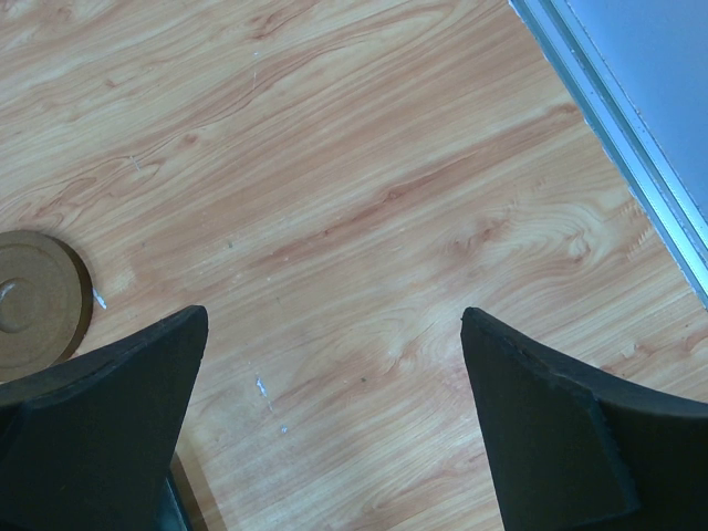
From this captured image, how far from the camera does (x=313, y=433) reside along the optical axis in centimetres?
29.3

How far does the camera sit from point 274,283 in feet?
1.007

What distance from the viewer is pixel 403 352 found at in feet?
0.967

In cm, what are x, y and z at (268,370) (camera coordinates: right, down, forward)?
(-5.8, 7.5, 30.0)

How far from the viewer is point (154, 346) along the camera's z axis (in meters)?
0.112

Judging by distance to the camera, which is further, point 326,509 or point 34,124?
point 34,124

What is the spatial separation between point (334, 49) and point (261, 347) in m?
0.229

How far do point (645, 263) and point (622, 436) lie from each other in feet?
0.917

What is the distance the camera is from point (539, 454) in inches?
3.56

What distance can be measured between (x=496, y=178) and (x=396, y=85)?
0.330 feet

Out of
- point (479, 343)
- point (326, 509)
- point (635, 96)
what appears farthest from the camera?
point (635, 96)

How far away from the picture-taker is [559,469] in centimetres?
8.2

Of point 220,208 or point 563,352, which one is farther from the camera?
point 220,208

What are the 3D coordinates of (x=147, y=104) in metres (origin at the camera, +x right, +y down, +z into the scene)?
(-0.158, -0.123, 0.331)

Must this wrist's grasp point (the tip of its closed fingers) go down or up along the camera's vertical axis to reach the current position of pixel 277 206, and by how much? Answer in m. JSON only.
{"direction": "up", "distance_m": 0.061}

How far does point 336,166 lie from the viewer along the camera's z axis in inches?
12.36

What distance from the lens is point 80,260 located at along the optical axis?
319 millimetres

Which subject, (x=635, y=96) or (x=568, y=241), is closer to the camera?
(x=568, y=241)

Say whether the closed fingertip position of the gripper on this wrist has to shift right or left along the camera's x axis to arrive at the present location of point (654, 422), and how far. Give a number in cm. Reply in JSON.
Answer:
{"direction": "right", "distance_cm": 4.7}

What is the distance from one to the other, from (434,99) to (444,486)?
0.270m

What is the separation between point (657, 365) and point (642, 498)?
27.5cm

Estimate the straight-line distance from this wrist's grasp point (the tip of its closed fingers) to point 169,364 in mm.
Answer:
54

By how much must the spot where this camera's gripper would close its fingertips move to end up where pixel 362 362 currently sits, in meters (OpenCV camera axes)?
(0.014, 0.049, 0.147)

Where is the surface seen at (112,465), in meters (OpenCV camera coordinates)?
(-0.052, 0.044, 0.092)

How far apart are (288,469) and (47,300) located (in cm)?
21.5

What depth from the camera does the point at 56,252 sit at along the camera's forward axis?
1.027 feet

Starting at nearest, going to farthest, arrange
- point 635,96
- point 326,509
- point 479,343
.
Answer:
1. point 479,343
2. point 326,509
3. point 635,96
